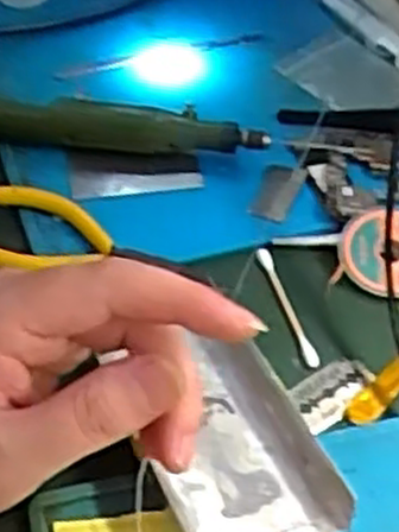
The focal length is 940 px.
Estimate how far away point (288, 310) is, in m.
0.418
